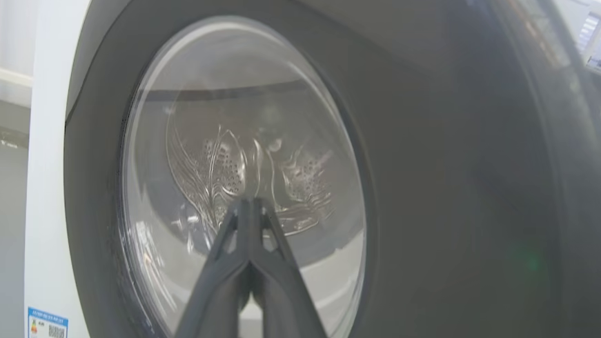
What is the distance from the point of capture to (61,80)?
1.229ft

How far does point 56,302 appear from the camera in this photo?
478 mm

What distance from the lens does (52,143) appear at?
397 millimetres

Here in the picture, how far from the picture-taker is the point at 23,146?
3.610ft

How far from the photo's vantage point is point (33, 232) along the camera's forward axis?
0.44m

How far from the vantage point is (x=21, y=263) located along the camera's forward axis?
27.05 inches

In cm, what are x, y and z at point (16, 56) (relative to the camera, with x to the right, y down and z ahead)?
(-103.0, -40.5, 109.1)

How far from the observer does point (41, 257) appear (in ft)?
1.48

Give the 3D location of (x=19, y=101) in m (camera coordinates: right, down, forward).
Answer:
(-1.102, -0.264, 1.198)

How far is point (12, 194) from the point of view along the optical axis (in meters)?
0.87

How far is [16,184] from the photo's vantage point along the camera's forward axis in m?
0.91

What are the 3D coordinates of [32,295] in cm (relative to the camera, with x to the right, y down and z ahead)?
(-39.9, 19.2, 47.3)
